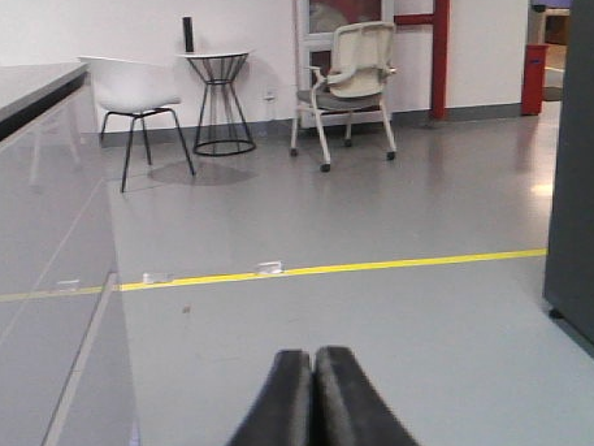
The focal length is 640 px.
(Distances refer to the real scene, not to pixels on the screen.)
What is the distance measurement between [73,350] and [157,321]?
48.63 inches

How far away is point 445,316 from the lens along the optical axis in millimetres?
2197

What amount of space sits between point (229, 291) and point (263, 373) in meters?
0.604

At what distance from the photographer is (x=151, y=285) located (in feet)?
8.304

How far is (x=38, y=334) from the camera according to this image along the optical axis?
835mm

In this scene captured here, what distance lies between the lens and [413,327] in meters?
2.134

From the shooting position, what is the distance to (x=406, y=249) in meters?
2.788

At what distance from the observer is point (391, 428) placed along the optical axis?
8.8 cm

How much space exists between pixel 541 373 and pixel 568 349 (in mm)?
178

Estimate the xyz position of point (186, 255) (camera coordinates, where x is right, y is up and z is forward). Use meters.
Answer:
(-0.488, -0.144, 2.823)

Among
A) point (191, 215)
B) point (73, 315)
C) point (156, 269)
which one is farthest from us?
point (191, 215)

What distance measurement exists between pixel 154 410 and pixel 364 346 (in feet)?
2.213

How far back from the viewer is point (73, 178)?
1.093 metres

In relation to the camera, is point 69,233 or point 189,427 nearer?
point 69,233

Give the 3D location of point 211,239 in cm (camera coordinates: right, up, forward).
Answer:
(-40.1, -7.9, 299.2)

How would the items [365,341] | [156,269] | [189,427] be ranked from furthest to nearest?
1. [156,269]
2. [365,341]
3. [189,427]

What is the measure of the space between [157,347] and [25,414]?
1.307 metres

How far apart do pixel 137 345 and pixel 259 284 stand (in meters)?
0.585

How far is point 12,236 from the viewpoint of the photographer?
2.505ft

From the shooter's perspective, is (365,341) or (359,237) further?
(359,237)

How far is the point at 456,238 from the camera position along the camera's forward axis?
2884 millimetres

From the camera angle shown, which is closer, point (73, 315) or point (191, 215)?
point (73, 315)

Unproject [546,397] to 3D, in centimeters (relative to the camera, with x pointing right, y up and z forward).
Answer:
(66.3, -46.4, 175.0)
